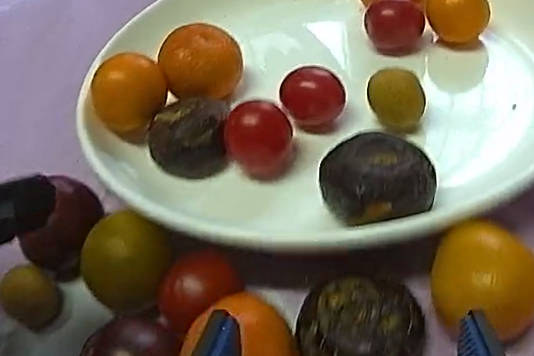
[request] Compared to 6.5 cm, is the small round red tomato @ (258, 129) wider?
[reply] no
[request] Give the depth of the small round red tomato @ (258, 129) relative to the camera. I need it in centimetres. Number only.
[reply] 23.2
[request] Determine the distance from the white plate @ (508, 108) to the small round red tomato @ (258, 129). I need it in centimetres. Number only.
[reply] 11.8
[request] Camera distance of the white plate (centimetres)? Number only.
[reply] 26.2
